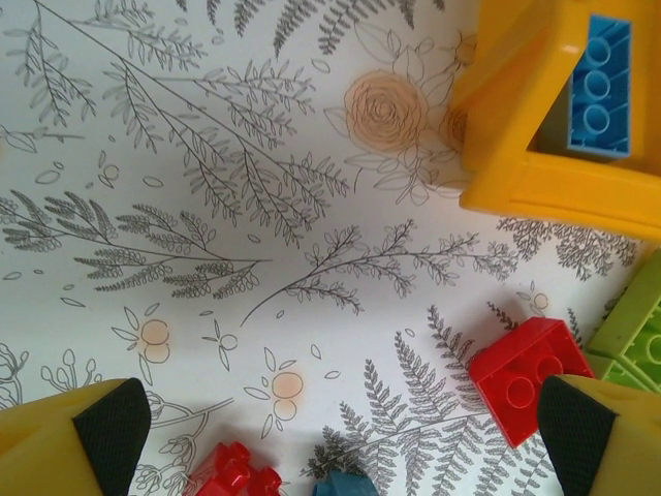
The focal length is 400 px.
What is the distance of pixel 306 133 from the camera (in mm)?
179

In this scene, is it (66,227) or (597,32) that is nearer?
(66,227)

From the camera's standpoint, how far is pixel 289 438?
16.7 centimetres

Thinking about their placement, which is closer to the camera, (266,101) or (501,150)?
(501,150)

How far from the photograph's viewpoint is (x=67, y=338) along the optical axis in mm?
156

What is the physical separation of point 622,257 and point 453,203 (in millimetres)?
95

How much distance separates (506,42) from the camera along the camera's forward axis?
0.146 metres

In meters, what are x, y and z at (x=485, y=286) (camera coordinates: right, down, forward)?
(0.071, 0.018, 0.188)

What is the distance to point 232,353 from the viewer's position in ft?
0.545

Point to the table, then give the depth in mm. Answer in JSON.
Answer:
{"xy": [341, 435], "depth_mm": 171}

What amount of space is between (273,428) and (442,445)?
76 mm

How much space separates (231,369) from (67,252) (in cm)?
8.0

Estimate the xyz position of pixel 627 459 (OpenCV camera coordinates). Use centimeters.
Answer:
(4.9, 3.5, 6.6)

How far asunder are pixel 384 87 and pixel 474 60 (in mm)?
50

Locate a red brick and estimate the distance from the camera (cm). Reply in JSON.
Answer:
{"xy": [529, 377], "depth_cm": 16.6}

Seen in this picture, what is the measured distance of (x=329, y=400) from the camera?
0.171 metres

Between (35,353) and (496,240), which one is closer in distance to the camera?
(35,353)

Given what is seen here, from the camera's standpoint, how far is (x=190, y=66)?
6.79 inches

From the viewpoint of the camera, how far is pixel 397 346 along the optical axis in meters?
0.178
